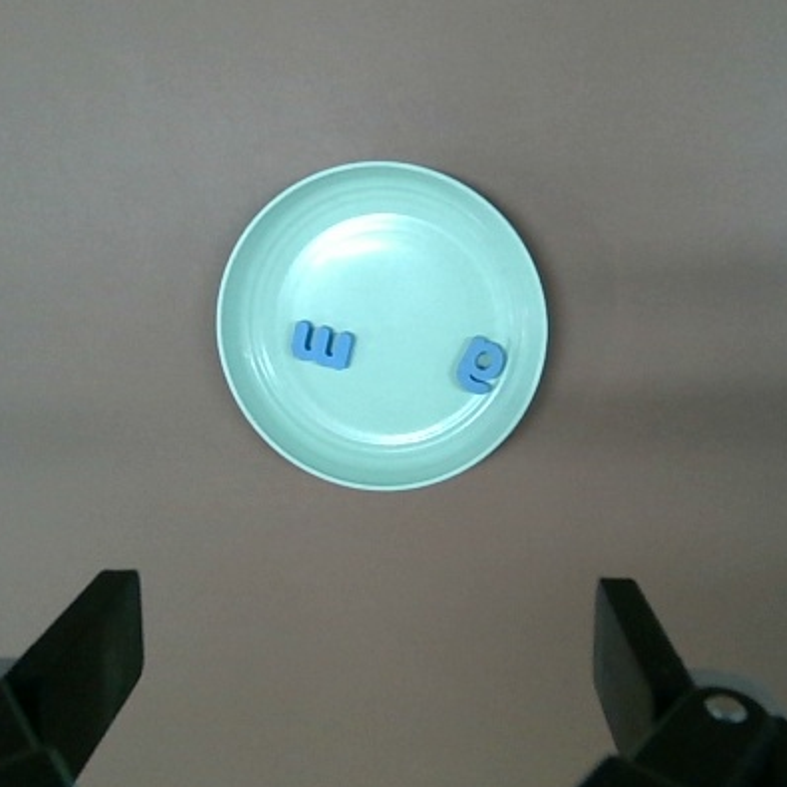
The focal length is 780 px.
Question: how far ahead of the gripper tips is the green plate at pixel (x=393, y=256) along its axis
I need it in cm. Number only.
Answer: 31.9

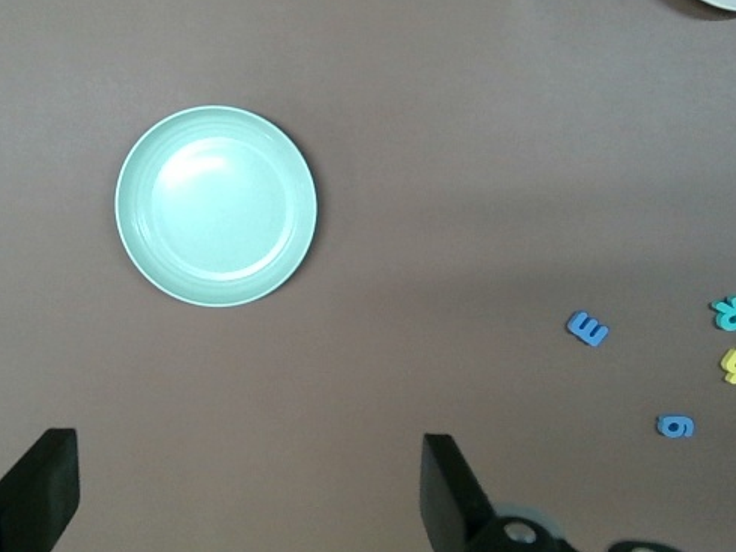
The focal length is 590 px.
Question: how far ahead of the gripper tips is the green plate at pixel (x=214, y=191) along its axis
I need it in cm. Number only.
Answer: 43.7

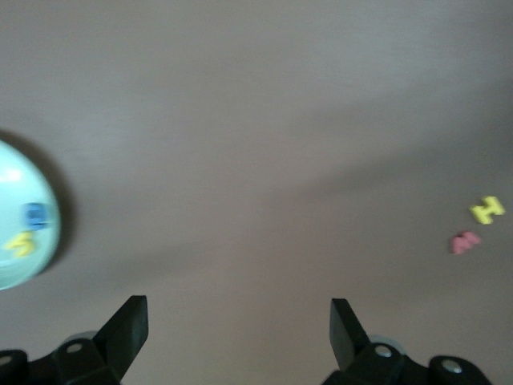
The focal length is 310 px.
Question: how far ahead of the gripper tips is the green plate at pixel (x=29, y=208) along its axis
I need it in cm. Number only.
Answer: 21.4

